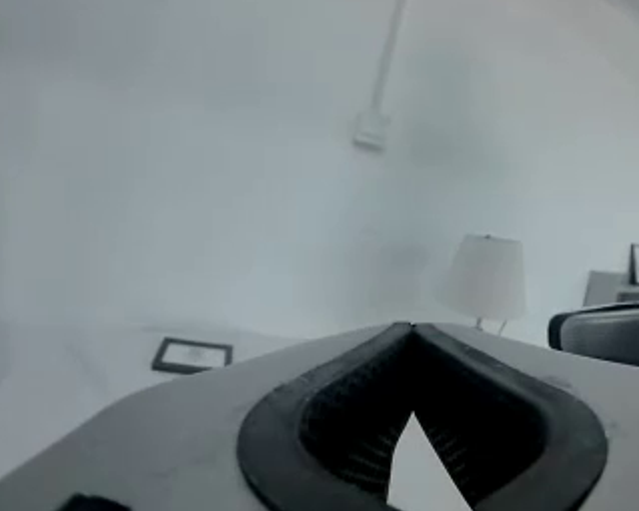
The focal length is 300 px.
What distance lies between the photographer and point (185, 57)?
2.159 ft

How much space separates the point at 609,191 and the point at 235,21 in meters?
1.491

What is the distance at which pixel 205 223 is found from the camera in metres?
0.751

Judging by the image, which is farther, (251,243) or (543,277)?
(543,277)

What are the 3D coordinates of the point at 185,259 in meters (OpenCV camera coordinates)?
(-0.327, 0.018, 0.764)

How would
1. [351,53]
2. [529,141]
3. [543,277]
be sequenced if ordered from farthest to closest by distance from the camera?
[543,277], [529,141], [351,53]

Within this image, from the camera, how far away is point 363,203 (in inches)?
30.59

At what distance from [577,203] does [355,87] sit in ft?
3.031

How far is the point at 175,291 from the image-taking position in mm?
777

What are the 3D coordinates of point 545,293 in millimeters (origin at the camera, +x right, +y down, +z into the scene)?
(780, 179, 908)

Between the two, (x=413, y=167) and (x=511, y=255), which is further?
(x=413, y=167)

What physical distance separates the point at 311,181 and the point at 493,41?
75.5cm

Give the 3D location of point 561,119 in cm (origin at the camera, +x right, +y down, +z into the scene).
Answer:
(85.8, -45.7, 78.0)

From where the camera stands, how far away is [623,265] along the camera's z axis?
0.951 m

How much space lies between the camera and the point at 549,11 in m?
0.682

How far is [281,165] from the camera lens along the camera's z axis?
2.422 feet

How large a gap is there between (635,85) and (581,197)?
2.556 feet

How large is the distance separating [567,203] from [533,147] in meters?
0.267

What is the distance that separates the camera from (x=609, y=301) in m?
0.830

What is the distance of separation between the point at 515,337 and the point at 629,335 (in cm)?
98.4

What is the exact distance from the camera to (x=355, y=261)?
80.7 cm

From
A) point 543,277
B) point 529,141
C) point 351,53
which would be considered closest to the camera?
point 351,53

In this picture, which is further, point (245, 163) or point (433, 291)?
point (433, 291)
